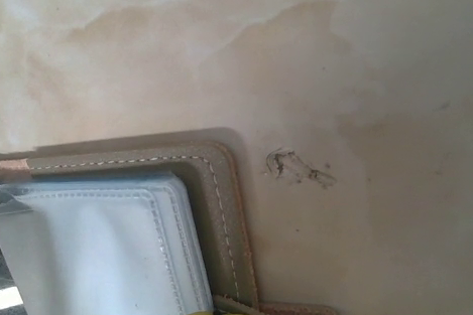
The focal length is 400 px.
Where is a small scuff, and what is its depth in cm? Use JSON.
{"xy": [284, 164], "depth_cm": 8.2}
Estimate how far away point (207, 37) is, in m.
0.08
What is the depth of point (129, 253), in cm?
9.9
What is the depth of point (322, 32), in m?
0.07
